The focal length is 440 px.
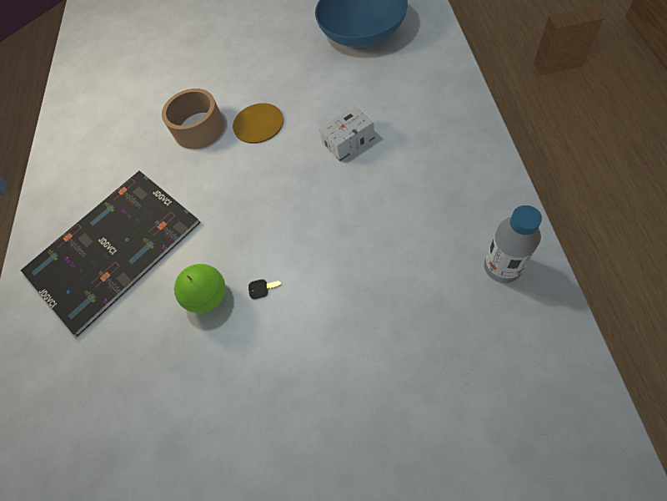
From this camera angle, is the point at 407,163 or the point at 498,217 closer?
the point at 498,217

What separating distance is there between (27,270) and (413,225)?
57.9 centimetres

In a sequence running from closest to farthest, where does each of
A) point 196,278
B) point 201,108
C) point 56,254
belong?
point 196,278 → point 56,254 → point 201,108

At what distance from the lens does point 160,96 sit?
0.820 metres

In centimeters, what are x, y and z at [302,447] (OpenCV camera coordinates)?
(-3.6, 22.8, 50.7)

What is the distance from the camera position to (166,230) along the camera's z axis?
26.11 inches

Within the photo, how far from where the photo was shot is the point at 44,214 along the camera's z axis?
723 mm

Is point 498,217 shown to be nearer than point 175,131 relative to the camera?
Yes

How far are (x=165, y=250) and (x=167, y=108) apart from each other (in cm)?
25.3

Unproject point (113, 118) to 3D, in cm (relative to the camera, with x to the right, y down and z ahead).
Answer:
(-40.5, -24.4, 80.9)

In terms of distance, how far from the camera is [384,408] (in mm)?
515

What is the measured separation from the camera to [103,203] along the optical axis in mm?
704

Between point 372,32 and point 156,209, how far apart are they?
20.03 inches

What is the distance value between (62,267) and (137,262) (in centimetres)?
12.0

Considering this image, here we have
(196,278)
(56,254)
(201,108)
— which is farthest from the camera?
(201,108)

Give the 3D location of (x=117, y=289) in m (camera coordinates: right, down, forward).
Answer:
(-0.308, 0.055, 0.626)

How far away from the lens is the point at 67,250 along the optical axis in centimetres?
67.0

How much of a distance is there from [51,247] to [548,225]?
2.403 feet

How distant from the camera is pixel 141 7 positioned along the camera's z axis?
3.166ft

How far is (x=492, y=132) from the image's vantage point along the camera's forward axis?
68.2cm

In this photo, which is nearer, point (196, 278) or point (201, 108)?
point (196, 278)

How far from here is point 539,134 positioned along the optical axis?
176.1 cm

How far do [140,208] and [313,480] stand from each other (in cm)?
47.3
